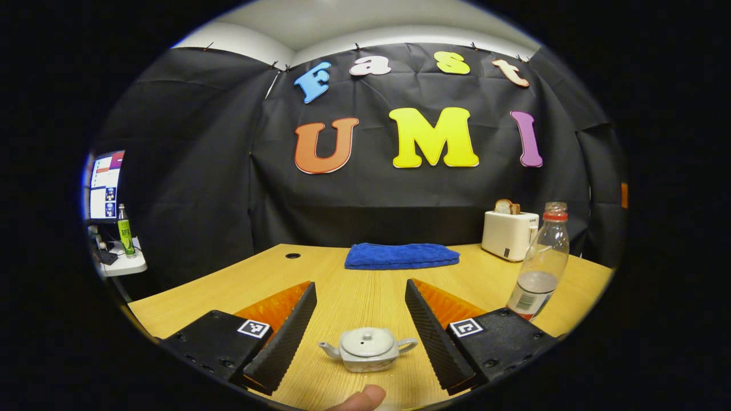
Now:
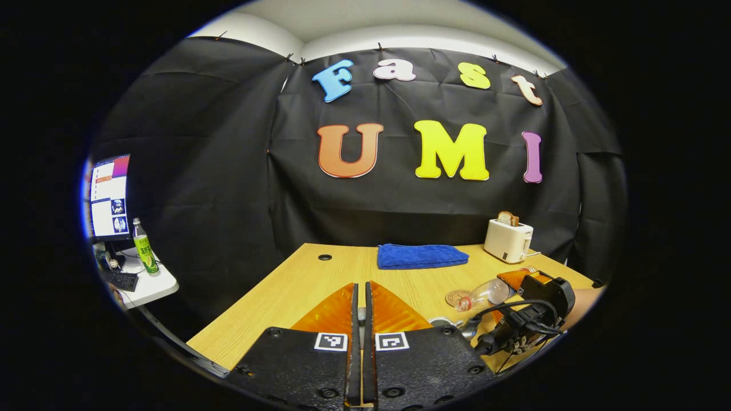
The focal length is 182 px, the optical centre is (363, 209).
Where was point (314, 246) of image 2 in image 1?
[288, 246]
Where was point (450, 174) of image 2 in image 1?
[432, 162]
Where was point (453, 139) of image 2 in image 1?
[433, 124]
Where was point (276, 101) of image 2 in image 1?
[260, 106]
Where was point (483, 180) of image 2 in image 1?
[472, 166]
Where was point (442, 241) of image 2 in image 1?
[432, 240]
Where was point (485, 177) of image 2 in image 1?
[474, 162]
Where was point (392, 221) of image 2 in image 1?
[369, 218]
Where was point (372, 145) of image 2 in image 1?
[346, 138]
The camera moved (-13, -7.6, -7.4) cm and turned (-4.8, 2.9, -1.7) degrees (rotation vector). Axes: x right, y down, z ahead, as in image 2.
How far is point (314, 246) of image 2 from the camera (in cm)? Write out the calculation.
Match in image 1: (288, 246)
Lens distortion: too large to triangulate
Depth ≈ 76.2 cm
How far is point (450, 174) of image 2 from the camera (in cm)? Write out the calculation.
Match in image 1: (432, 162)
Lens distortion: too large to triangulate
Depth ≈ 68.5 cm
